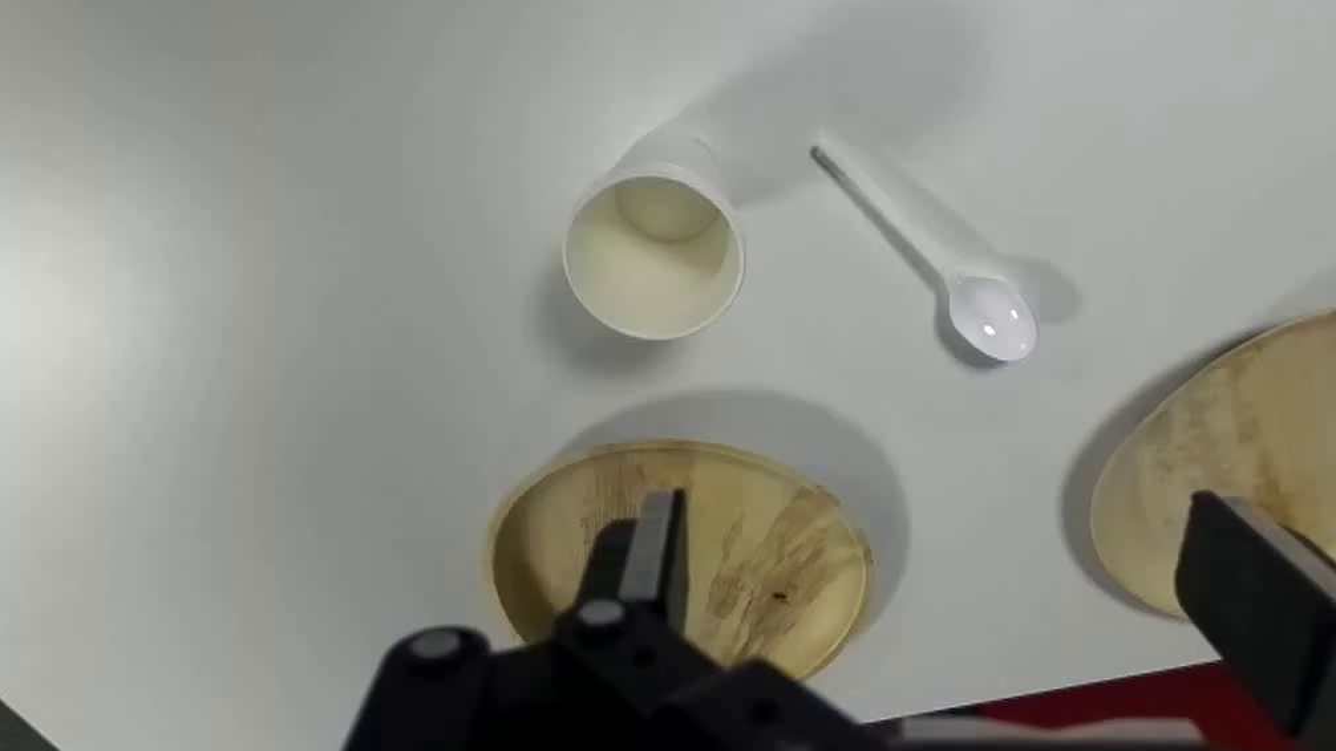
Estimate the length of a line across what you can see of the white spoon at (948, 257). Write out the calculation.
Real span ≈ 14.7 cm
Opposite edges: (858, 148), (1028, 355)
Span in pixels = sqrt((1028 - 858)^2 + (355 - 148)^2) = 268 px
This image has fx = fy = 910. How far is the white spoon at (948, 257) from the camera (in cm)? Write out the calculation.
Depth = focal length * real span / span in pixels = 910 * 14.7 / 268 = 49.9 cm
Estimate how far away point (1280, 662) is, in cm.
13.2
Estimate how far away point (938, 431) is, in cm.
56.2
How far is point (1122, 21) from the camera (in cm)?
42.8
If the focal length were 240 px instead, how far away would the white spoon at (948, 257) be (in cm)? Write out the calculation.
Depth = focal length * real span / span in pixels = 240 * 14.7 / 268 = 13.2 cm
